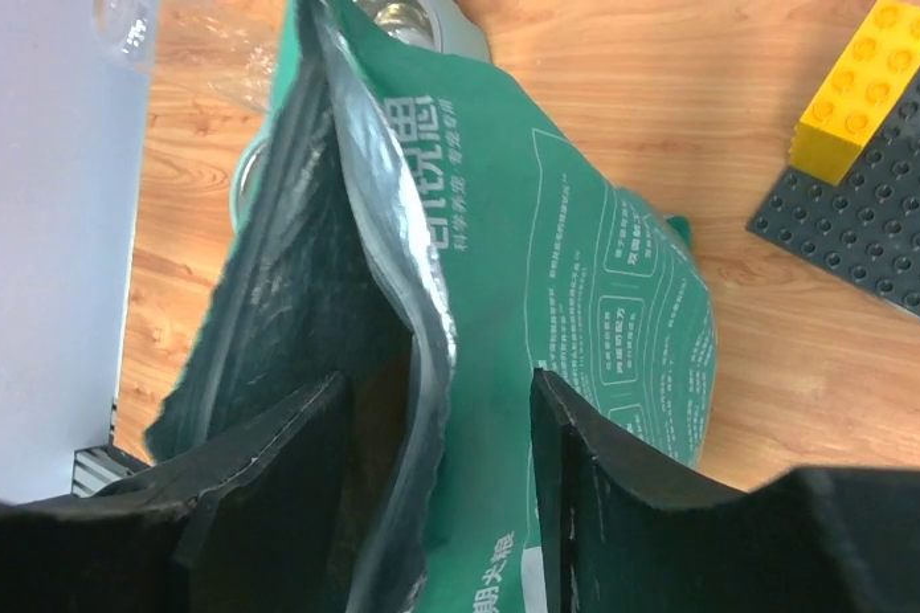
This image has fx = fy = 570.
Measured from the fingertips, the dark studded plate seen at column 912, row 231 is 35 cm away.
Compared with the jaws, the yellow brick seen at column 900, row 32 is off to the right.
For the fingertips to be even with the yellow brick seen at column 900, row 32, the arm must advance 19 cm.
